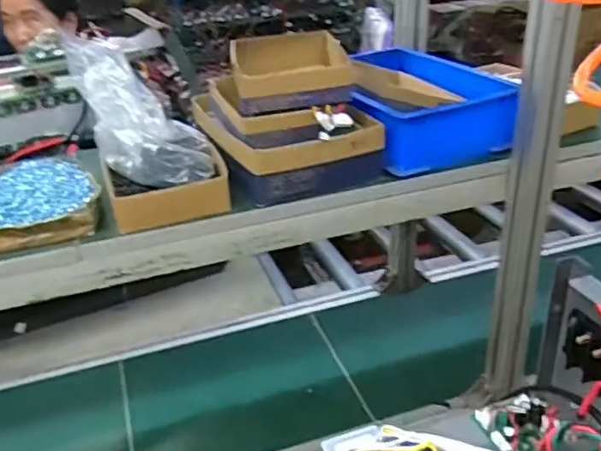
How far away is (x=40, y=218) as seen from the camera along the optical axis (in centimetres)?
68.4

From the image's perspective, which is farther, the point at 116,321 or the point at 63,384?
the point at 116,321

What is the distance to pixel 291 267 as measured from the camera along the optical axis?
1869mm

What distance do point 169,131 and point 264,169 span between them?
174mm

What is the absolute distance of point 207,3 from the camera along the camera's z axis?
2.506 m

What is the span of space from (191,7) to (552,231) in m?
1.662

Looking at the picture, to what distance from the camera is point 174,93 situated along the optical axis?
1.324 meters

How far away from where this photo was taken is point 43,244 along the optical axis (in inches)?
26.63

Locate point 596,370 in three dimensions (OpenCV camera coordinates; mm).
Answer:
(238, 117, 504)

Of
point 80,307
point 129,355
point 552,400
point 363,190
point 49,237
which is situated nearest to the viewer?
point 552,400

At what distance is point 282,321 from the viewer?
3.983 ft

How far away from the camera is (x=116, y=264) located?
2.315ft

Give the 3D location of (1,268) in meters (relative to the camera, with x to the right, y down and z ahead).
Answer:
(-0.325, 0.047, 0.669)

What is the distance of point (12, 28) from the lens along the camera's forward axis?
5.018 feet

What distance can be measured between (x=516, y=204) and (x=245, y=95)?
1.264ft

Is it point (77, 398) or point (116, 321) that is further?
point (116, 321)

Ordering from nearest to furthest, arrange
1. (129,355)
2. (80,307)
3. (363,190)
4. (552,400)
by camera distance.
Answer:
1. (552,400)
2. (363,190)
3. (129,355)
4. (80,307)

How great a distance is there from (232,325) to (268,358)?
0.133 m

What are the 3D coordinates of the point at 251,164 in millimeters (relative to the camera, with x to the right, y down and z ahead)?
(-56, -70, 712)

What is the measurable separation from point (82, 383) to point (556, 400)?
0.797 meters

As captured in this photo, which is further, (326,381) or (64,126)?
(64,126)

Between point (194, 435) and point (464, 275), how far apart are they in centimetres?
62.3

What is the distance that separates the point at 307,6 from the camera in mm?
2663
